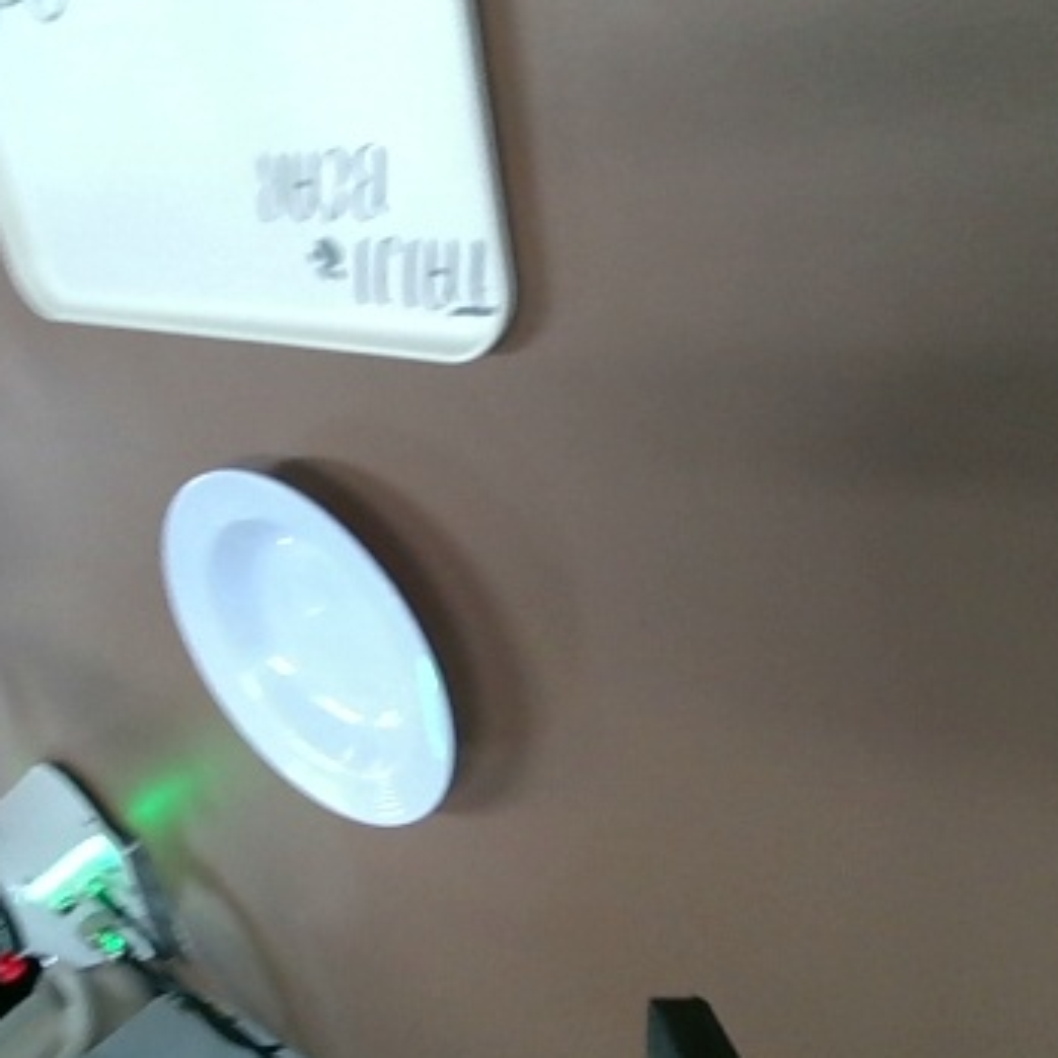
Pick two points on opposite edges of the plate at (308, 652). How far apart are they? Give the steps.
Real size ~ 21.7 cm
Edge pixels: (195, 479), (420, 815)
Size in the image = sqrt((420 - 195)**2 + (815 - 479)**2) = 404 px
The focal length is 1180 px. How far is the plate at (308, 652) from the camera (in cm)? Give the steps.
Depth = focal length * real size / size in the image = 1180 * 21.7 / 404 = 63.4 cm
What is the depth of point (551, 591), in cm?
52.5
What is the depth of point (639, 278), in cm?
41.5
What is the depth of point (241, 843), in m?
0.916
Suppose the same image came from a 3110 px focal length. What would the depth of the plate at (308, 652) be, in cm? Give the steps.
Depth = focal length * real size / size in the image = 3110 * 21.7 / 404 = 167.0 cm
